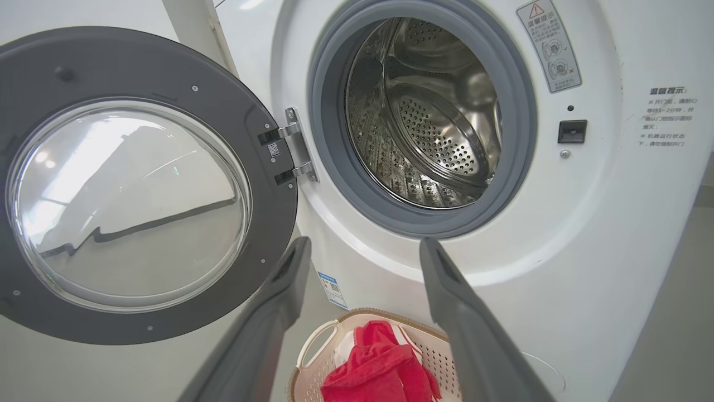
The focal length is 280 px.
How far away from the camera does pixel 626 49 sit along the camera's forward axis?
0.185 meters

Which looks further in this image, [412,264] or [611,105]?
[412,264]

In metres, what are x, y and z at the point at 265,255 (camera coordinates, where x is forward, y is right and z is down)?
(0.473, -0.161, 0.097)

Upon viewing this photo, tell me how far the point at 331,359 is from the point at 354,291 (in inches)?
5.71

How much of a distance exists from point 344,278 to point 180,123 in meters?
0.412

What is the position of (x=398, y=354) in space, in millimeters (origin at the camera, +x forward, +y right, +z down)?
(343, 51, 196)

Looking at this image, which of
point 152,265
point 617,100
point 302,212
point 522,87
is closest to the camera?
point 617,100

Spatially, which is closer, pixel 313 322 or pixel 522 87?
pixel 522 87

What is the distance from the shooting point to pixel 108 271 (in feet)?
1.127

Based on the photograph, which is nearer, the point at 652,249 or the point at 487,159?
the point at 652,249

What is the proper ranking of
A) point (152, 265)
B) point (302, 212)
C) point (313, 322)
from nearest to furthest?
point (152, 265)
point (302, 212)
point (313, 322)

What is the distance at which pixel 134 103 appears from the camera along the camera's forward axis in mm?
328

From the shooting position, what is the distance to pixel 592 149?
0.780 ft

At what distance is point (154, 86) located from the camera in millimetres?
338

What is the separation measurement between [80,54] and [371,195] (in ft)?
1.387

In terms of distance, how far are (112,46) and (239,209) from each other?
0.255 meters

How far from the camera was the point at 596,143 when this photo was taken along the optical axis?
0.766 ft

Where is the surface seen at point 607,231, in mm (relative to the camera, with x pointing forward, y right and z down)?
(246, 232, 29)

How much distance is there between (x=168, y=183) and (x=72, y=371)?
69.0 centimetres

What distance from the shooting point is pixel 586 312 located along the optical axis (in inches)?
11.54

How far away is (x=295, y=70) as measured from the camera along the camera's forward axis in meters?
0.403

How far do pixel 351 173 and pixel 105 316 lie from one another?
1.361 feet

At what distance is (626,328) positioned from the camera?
0.274m
